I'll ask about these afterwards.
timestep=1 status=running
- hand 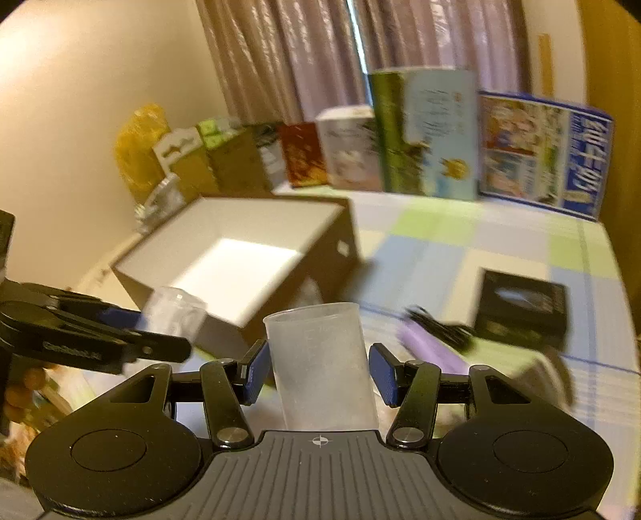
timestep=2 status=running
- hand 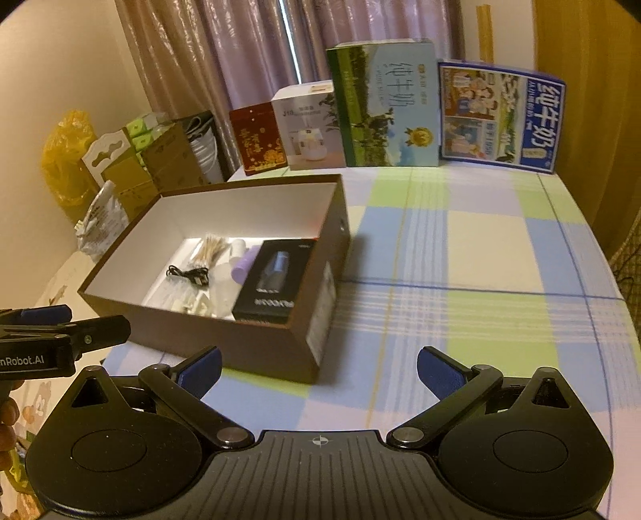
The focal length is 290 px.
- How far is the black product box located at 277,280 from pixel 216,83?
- 151.6 cm
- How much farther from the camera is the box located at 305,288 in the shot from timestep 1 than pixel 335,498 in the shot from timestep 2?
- 30.2 cm
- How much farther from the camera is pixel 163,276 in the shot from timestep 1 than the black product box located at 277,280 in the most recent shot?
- 18.1 cm
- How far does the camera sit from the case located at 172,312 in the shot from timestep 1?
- 20.3 cm
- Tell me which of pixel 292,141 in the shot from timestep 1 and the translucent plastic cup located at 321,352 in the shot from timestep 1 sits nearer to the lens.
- The translucent plastic cup located at 321,352 in the shot from timestep 1
